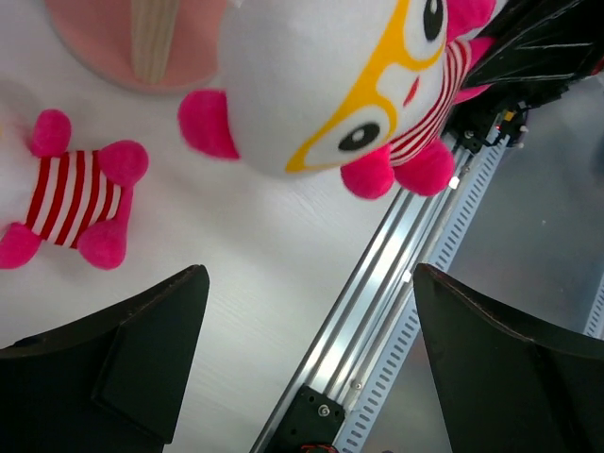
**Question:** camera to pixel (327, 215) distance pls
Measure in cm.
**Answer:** Estimated at 45.6 cm.

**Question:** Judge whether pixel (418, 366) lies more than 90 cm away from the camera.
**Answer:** Nope

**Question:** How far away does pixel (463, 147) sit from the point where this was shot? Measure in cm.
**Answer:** About 56.1 cm from the camera.

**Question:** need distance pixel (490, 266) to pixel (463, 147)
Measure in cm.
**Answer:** 19.0 cm or so.

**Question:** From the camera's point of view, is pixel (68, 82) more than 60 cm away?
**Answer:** Nope

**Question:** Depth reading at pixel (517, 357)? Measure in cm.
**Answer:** I'd say 7.3 cm.

